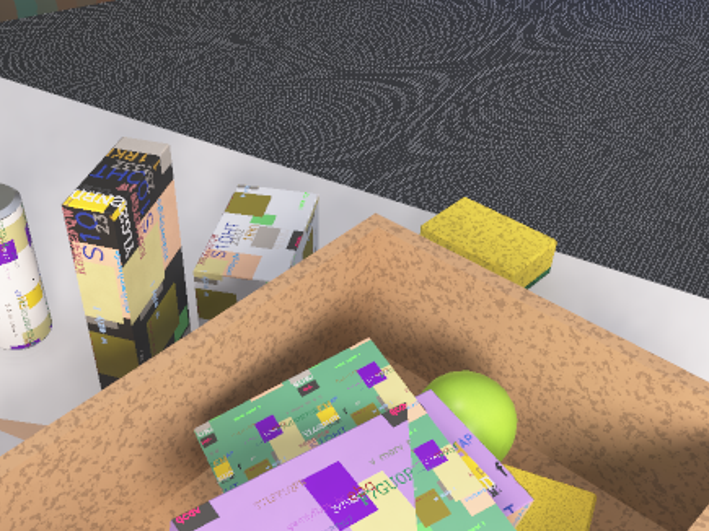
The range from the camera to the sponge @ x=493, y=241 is 788 millimetres.
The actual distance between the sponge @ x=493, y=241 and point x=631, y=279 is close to 126 millimetres.
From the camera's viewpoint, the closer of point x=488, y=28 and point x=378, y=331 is point x=378, y=331.
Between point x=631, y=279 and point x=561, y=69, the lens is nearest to point x=631, y=279.
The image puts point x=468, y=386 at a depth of 558 millimetres.
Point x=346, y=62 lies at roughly 2628 millimetres from the camera.
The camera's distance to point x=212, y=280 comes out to 696 millimetres.
